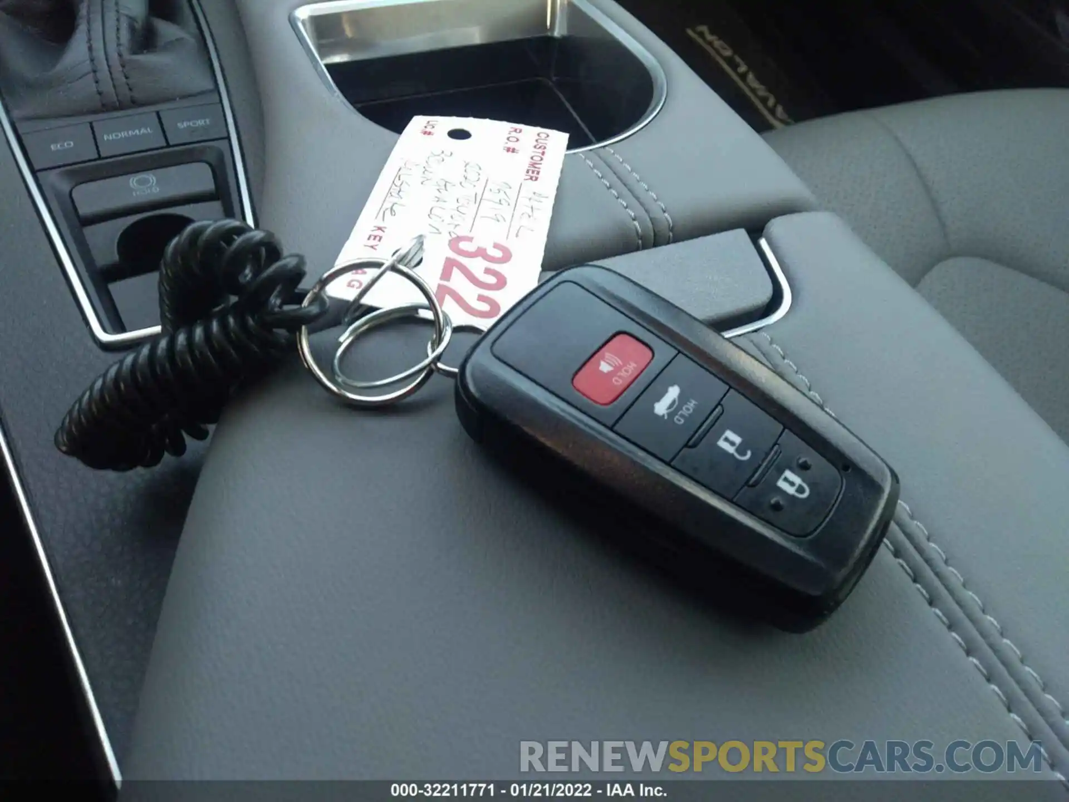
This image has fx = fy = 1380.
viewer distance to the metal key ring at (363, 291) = 25.5 centimeters.
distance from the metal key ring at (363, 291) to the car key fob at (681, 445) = 6.8 centimeters.
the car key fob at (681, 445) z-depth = 22.7 centimeters.
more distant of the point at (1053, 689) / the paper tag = The paper tag.
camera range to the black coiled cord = 24.6 centimeters.
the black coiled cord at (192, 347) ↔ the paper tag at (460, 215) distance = 6.3 centimeters.
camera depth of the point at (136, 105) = 31.7 centimeters.
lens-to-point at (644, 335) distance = 24.1 centimeters.
